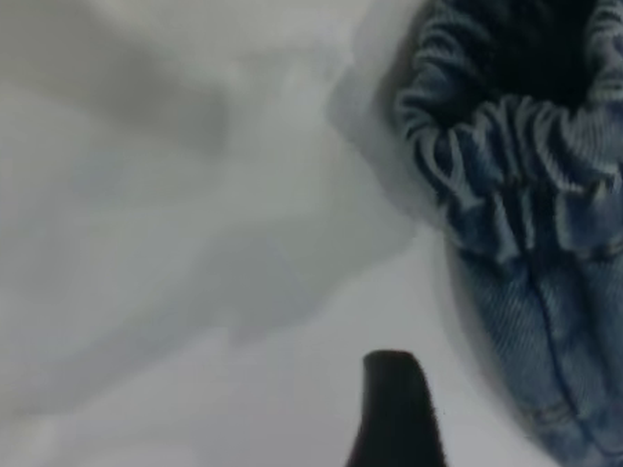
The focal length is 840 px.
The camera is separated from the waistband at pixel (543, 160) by 0.15 meters.
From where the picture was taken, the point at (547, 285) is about 0.18 meters away.
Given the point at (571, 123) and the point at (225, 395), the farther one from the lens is the point at (225, 395).
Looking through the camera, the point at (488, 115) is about 0.15 meters away.
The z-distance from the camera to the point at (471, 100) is 0.15 meters.
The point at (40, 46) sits 0.12 meters from the camera.
